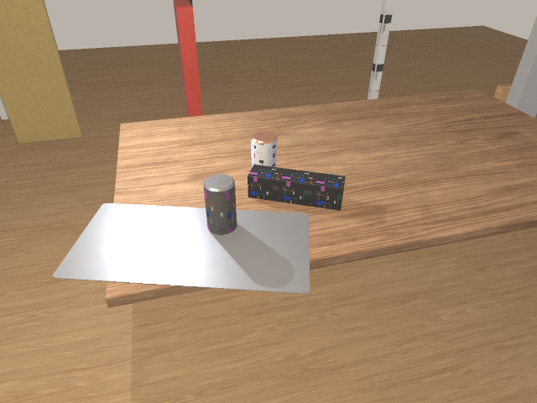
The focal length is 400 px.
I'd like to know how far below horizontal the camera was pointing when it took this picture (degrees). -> approx. 35 deg
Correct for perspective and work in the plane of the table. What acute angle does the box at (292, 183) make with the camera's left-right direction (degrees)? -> approx. 14 deg
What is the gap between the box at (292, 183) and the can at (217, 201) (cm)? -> approx. 9.7cm
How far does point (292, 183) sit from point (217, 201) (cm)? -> approx. 20.8cm
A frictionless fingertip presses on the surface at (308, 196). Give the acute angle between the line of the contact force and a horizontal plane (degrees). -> approx. 0 deg
